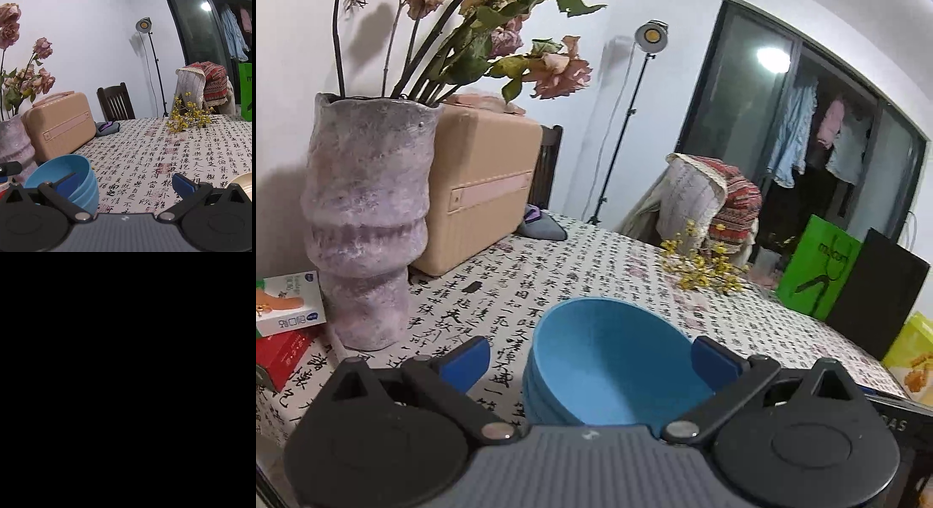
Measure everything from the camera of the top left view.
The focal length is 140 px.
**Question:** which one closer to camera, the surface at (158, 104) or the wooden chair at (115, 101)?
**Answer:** wooden chair at (115, 101)

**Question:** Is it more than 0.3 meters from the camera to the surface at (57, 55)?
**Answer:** yes

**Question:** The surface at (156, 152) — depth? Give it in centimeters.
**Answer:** 45.8

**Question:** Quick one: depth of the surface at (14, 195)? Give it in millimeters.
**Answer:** 63

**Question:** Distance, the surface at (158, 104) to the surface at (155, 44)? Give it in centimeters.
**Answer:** 82.5

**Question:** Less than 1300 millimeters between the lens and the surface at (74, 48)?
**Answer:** yes

